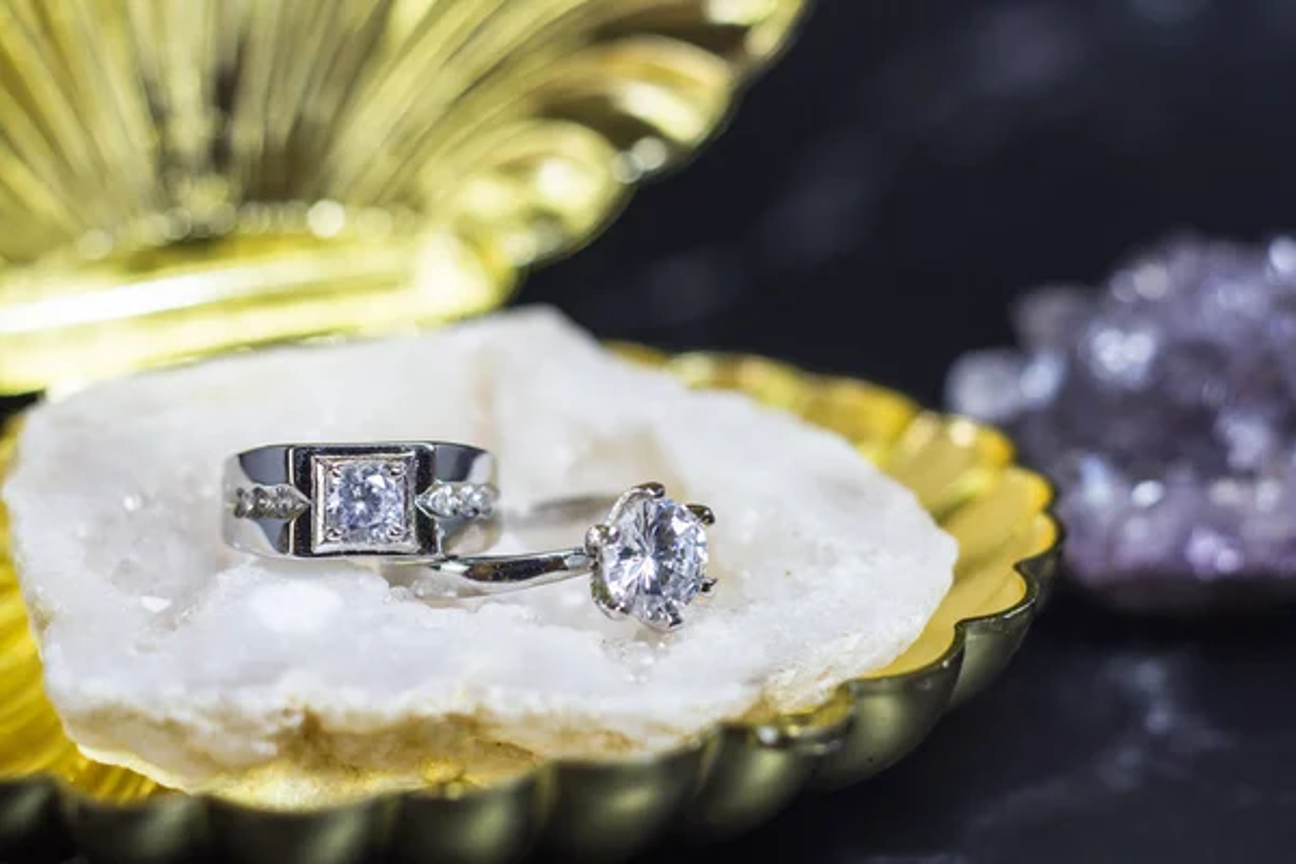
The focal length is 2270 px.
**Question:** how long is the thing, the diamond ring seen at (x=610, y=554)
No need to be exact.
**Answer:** 2 centimetres

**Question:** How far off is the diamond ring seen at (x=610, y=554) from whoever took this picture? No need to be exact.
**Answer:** 17 centimetres

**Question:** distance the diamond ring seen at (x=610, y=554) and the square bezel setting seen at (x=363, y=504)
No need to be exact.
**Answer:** 2 centimetres

